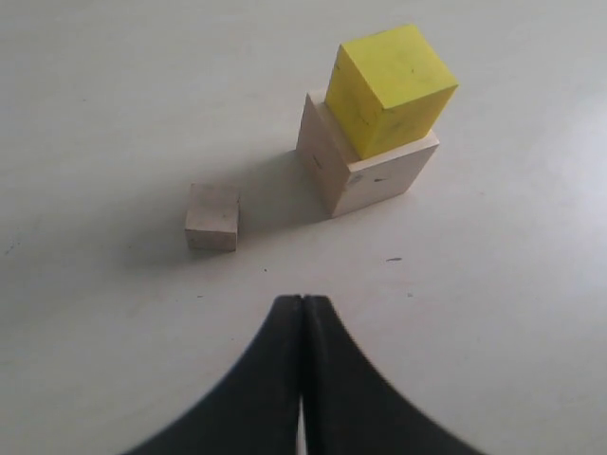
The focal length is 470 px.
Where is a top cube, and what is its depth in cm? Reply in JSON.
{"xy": [391, 85], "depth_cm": 29.8}
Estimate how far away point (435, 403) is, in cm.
34.9
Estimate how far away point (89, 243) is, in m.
0.373
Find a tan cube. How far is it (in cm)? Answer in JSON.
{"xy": [353, 182], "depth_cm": 35.6}
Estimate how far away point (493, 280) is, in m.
0.402
